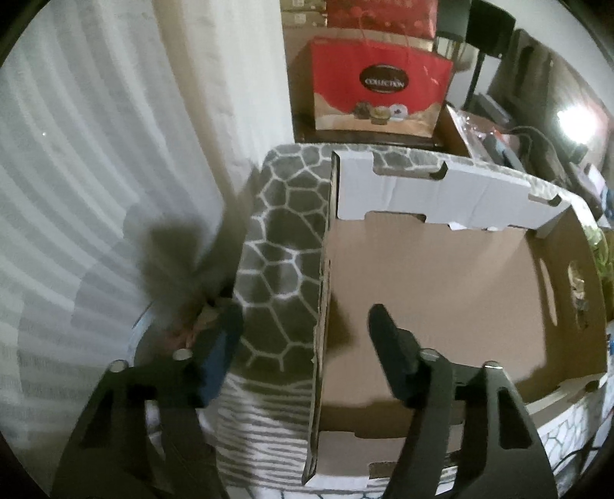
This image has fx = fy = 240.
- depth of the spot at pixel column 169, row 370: 0.065 m
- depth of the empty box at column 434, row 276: 0.160 m
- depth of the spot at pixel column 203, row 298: 0.448 m
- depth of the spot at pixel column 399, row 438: 0.107 m
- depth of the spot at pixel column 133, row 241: 0.254 m
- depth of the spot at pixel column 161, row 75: 0.150 m
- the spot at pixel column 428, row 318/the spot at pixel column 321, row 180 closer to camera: The spot at pixel column 428, row 318
